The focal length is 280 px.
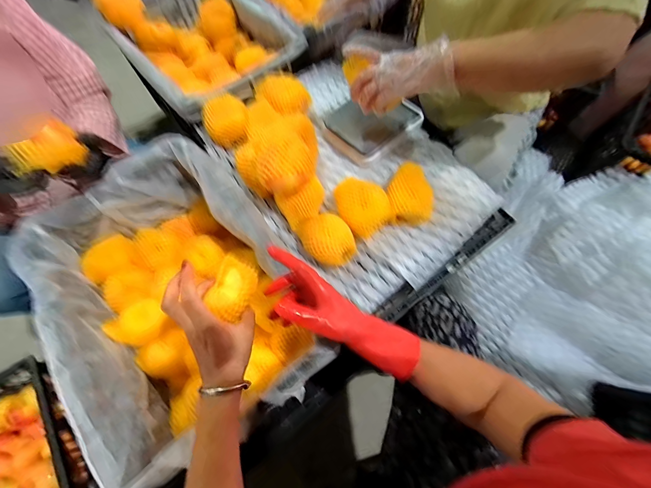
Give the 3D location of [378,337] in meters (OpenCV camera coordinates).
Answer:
(0.067, 0.118, 0.360)

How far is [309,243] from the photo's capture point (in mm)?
495

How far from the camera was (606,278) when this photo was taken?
2.303 ft

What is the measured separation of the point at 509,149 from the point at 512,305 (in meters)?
0.431

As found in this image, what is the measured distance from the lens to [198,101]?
2.076 ft

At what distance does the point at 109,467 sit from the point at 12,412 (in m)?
0.517

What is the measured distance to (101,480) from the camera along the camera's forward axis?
13.56 inches

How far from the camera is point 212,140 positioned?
62.9cm

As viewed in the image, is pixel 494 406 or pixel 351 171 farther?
pixel 351 171

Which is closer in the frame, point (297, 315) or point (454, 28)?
point (297, 315)

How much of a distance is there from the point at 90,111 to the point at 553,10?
91.0 centimetres

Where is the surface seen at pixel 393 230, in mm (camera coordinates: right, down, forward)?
(128, -26, 537)

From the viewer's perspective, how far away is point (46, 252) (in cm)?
50.4

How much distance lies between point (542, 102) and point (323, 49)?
0.569 metres

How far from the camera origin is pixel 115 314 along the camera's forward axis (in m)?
0.555

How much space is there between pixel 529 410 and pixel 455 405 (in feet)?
0.261

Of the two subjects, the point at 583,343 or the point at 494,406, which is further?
the point at 583,343

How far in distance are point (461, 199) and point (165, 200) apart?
612 millimetres

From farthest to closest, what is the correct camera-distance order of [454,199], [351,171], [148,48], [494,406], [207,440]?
[148,48] → [351,171] → [454,199] → [494,406] → [207,440]

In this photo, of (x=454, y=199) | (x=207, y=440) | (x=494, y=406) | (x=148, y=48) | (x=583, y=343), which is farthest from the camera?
(x=148, y=48)

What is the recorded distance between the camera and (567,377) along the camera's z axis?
74.8 centimetres

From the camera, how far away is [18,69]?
1.817ft

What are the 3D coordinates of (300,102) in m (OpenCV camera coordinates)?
(-0.055, -0.309, 0.623)
